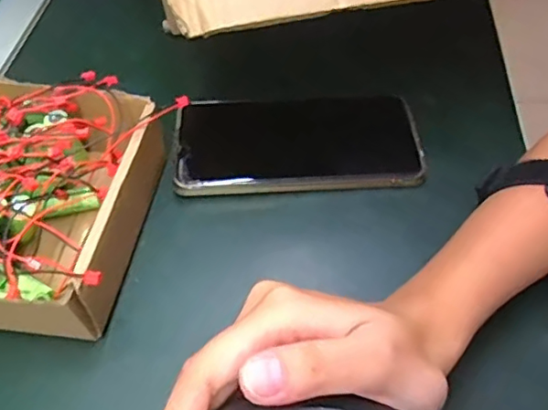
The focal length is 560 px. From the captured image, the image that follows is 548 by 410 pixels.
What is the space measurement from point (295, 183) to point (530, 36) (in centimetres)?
148.1

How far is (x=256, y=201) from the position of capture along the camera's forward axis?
0.362m

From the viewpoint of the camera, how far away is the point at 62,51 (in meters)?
0.477

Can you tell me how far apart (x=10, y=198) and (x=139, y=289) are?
0.086m

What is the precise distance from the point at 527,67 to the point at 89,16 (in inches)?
60.58

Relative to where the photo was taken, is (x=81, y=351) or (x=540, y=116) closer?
(x=81, y=351)

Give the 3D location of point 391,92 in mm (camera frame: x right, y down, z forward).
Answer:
(88, -85, 403)

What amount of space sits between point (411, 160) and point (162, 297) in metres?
0.179

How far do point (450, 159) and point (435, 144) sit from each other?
0.015m

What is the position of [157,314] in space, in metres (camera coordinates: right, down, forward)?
(-0.065, 0.060, 0.327)

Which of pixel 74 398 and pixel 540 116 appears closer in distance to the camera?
pixel 74 398

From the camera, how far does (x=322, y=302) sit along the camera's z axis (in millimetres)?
222

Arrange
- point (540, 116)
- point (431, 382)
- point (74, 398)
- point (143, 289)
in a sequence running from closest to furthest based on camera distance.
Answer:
point (431, 382) → point (74, 398) → point (143, 289) → point (540, 116)

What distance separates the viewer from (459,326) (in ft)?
0.813

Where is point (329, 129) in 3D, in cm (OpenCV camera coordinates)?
(4.0, -5.4, 38.3)

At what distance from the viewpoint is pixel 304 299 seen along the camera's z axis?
22.2cm

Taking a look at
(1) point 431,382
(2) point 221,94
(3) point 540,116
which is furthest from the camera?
(3) point 540,116

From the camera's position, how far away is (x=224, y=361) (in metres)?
0.211

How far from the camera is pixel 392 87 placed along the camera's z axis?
404 millimetres

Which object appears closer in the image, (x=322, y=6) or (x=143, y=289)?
(x=322, y=6)

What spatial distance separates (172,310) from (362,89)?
0.205 metres

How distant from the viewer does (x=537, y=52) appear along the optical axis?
162.0cm

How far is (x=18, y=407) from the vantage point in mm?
298
